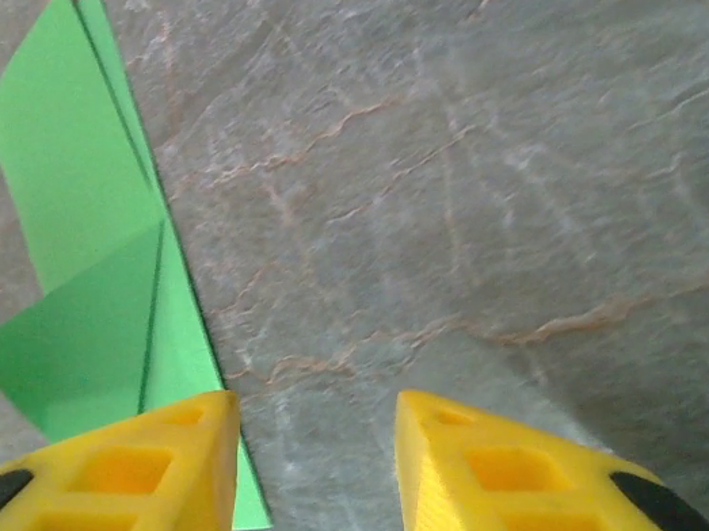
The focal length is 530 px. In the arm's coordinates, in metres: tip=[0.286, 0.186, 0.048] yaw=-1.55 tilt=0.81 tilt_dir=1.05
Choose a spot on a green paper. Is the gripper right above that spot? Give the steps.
Green paper: pixel (90, 356)
Going straight down, the gripper lands at: (417, 366)
Offset right in the image ~ -0.149 m
Offset up in the image ~ -0.031 m
Image right, in the arm's axes = (cos(yaw), sin(yaw)) = (cos(-1.55), sin(-1.55)) = (0.021, -1.000)
Image up, in the arm's axes = (-sin(yaw), cos(yaw)) = (1.000, 0.021)
Move = offset right * image right + offset up * image up = -0.149 * (0.021, -1.000) + (-0.031) * (1.000, 0.021) = (-0.034, 0.148) m
Target = tip + move = (0.286, 0.186) + (-0.034, 0.148) = (0.252, 0.334) m
Length of the move = sqrt((-0.034)**2 + 0.148**2) = 0.152 m
Lined up (within 0.02 m)? 0.152 >= 0.02, so no
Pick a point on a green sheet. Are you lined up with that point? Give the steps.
Green sheet: pixel (65, 132)
Going straight down, the gripper lands at: (417, 366)
Offset right in the image ~ -0.162 m
Offset up in the image ~ 0.060 m
Image right, in the arm's axes = (cos(yaw), sin(yaw)) = (cos(-1.55), sin(-1.55)) = (0.021, -1.000)
Image up, in the arm's axes = (-sin(yaw), cos(yaw)) = (1.000, 0.021)
Move = offset right * image right + offset up * image up = -0.162 * (0.021, -1.000) + 0.060 * (1.000, 0.021) = (0.057, 0.163) m
Target = tip + move = (0.286, 0.186) + (0.057, 0.163) = (0.343, 0.349) m
Length of the move = sqrt(0.057**2 + 0.163**2) = 0.173 m
Lined up (within 0.02 m)? 0.173 >= 0.02, so no
